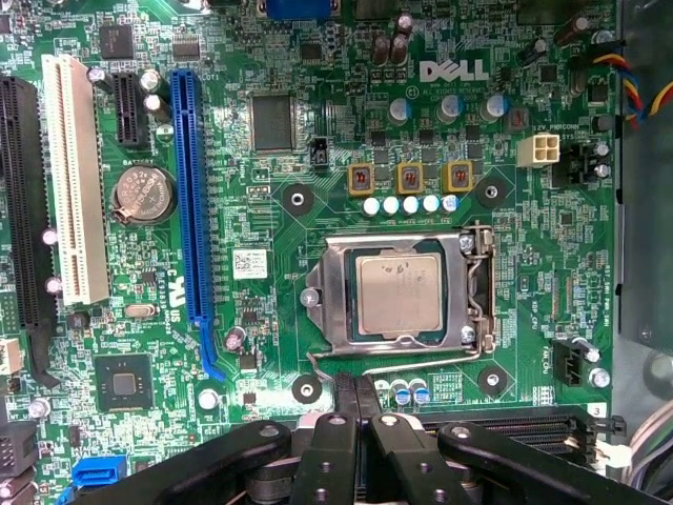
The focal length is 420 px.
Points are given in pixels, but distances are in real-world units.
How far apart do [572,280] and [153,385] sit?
173 mm

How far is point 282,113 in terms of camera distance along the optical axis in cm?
15.8

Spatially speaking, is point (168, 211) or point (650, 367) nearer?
point (168, 211)

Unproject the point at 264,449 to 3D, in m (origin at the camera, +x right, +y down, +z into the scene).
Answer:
(-0.016, 0.045, 0.098)

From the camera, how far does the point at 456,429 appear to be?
4.16 inches

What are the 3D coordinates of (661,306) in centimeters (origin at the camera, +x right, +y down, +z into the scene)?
(12.2, 1.7, 15.4)

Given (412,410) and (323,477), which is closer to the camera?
(323,477)

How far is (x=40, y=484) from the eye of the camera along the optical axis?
0.166m

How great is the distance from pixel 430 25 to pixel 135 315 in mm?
159

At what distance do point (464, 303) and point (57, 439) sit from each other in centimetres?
17.1

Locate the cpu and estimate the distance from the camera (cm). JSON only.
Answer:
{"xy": [399, 296], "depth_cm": 15.9}

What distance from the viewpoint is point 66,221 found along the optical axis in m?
0.145

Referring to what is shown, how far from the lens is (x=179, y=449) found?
0.548ft

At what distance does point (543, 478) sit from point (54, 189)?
168 mm

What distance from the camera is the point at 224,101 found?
157 mm

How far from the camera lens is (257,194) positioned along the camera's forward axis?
0.525 ft

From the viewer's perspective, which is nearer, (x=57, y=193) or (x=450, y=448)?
(x=450, y=448)

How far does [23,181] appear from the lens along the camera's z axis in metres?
0.147
